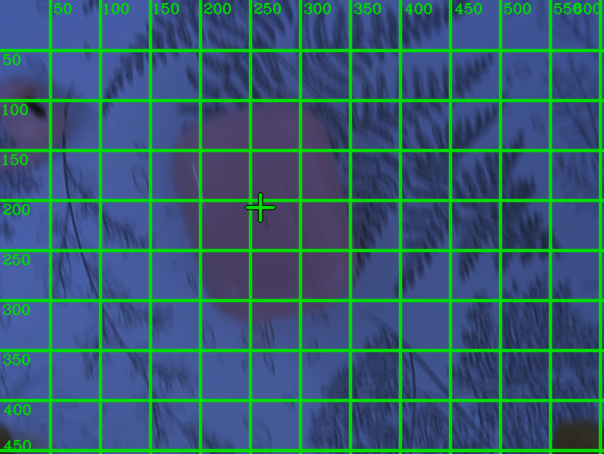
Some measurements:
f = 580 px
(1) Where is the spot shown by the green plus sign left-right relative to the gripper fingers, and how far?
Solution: Left 0.5 cm
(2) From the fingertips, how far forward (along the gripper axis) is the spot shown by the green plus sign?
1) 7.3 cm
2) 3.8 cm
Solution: 1)
